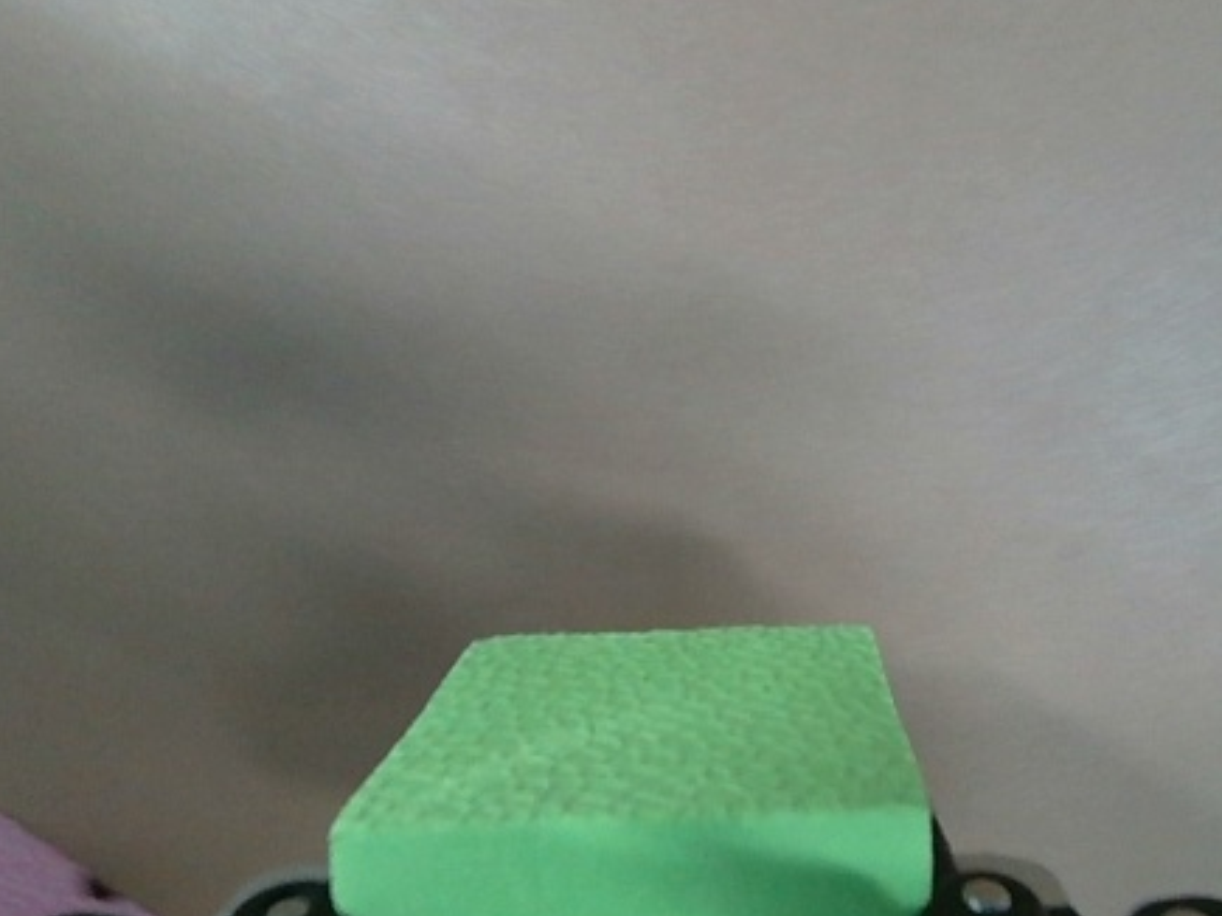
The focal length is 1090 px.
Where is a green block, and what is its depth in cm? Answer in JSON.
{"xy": [627, 847], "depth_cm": 10.6}
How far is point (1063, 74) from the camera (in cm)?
21.0
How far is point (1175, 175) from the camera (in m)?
0.21
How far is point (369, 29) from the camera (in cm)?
22.4
